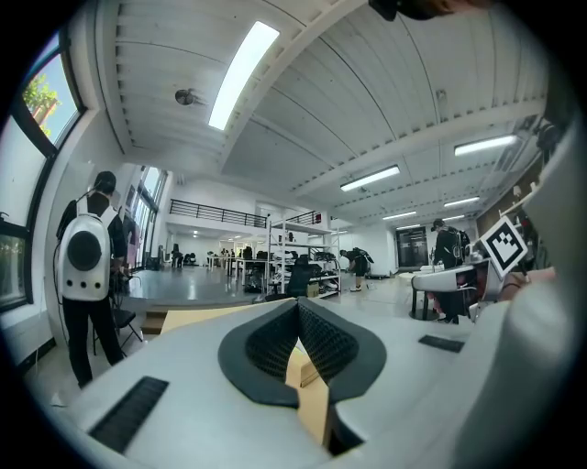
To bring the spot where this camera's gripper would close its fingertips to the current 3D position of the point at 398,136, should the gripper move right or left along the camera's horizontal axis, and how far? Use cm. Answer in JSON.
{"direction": "right", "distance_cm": 157.6}

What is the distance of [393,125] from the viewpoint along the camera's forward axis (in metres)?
1.416

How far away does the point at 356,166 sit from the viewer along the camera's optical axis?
223.4cm

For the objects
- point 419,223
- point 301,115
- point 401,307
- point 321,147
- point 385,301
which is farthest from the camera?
point 419,223

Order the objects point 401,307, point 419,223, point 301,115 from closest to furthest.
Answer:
1. point 301,115
2. point 401,307
3. point 419,223

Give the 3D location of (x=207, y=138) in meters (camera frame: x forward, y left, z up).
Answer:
(1.693, 1.351, 1.469)

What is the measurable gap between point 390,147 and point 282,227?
2623 millimetres

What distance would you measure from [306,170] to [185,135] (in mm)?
2244

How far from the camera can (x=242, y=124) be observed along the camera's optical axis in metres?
1.362

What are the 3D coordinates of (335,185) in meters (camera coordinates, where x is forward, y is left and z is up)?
(3.236, -0.986, 1.180)

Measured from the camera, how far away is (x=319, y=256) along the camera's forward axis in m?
3.461

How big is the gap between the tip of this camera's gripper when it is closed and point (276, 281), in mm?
2766

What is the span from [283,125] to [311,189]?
164.2 cm

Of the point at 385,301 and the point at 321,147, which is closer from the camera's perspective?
the point at 321,147

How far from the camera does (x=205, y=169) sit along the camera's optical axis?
2.189 m

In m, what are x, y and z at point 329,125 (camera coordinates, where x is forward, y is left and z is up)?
(1.593, -0.474, 1.476)

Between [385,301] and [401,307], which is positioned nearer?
[401,307]

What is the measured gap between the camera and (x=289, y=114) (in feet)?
4.689

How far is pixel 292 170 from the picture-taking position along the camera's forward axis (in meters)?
2.711

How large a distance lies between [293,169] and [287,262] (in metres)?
1.876

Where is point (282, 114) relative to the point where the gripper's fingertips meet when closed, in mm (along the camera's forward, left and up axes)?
(1315, 160, 1560)

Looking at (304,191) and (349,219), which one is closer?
(304,191)

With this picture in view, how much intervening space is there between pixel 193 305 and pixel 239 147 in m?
2.792

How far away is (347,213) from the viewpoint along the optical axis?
512.4 cm

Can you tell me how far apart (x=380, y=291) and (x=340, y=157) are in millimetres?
3846

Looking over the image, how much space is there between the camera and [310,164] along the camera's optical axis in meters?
2.478

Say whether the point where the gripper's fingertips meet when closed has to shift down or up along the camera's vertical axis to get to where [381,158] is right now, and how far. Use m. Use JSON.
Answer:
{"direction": "up", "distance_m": 1.277}
